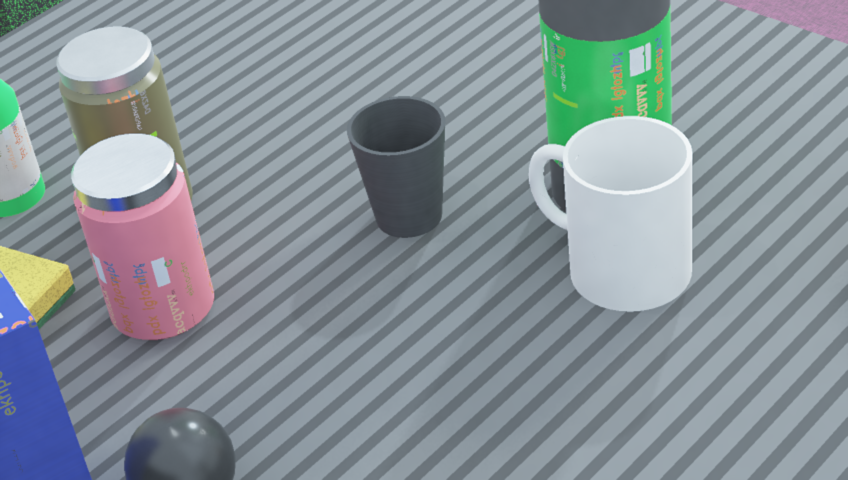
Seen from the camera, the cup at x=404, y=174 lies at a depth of 112.4cm.
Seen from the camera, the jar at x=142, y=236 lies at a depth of 105.1cm.
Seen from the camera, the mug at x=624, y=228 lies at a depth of 104.1cm.
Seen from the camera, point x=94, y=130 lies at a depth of 114.2cm.
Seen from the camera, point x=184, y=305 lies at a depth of 109.9cm.
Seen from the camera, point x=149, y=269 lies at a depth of 106.8cm.
